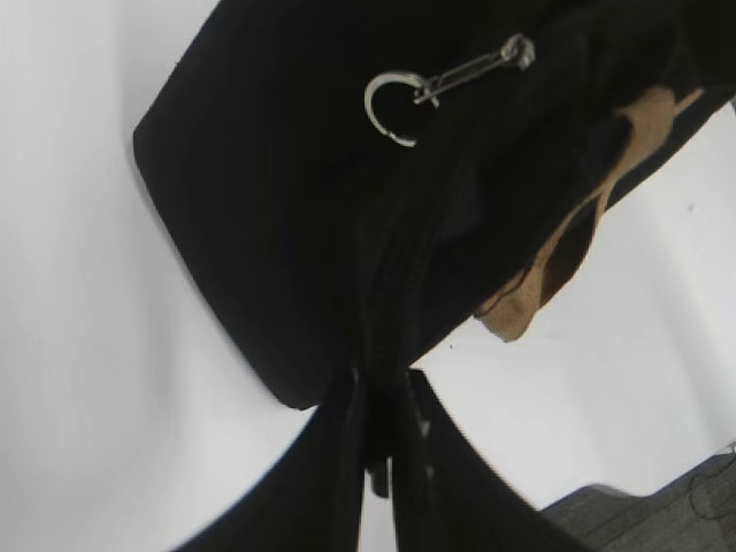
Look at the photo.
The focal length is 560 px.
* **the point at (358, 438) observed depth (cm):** 8.8
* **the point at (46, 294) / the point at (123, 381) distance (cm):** 4.5
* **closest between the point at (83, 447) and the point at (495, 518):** point at (495, 518)
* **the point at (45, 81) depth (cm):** 24.7
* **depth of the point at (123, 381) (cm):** 22.9
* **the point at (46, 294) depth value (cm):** 22.3
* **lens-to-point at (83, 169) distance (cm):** 24.6
